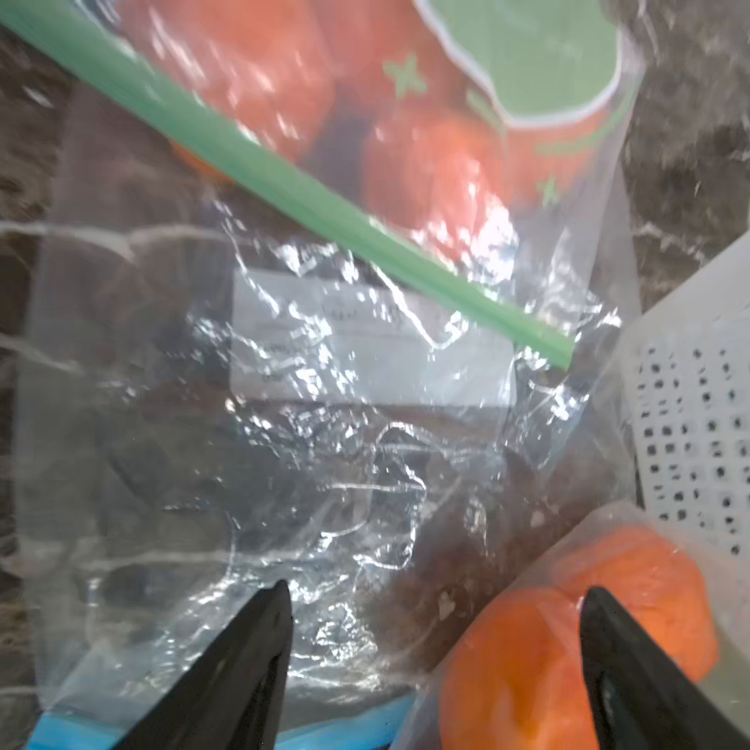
Measured left/right from the fingertips, the orange at (241, 50) sits 5 cm to the left.
I need to move sideways to line up with the bag at (274, 420), and the move is 6 cm to the left.
Ignoring sideways offset, the orange at (241, 50) is ahead of the fingertips along the gripper's axis by 7 cm.
In the eye-in-hand camera, the up/down gap between the gripper's aim and the orange at (241, 50) is 11 cm up.
